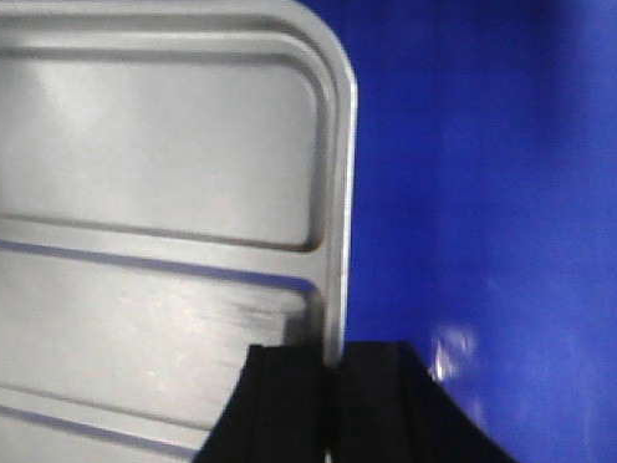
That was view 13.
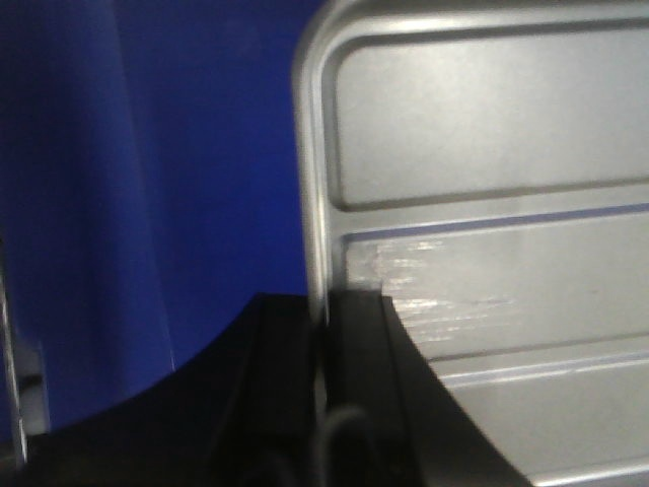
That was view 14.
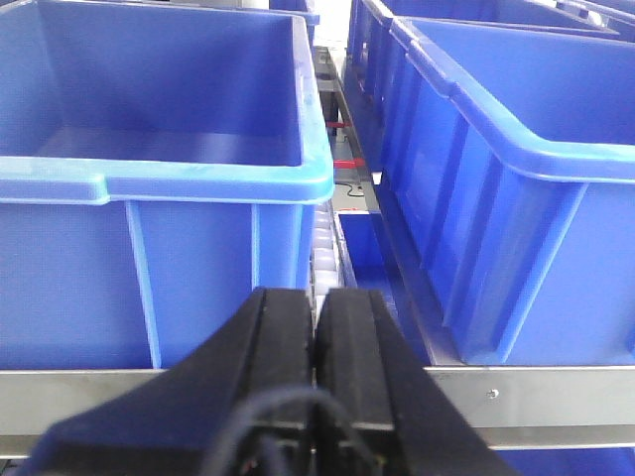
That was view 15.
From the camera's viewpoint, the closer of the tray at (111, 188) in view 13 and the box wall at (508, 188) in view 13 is the tray.
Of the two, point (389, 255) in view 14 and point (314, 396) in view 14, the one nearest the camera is point (314, 396) in view 14.
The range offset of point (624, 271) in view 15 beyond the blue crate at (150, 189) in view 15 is 6.1 cm.
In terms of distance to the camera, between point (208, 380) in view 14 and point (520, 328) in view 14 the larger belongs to point (520, 328) in view 14.
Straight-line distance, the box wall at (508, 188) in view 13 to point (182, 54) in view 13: 24.7 cm.
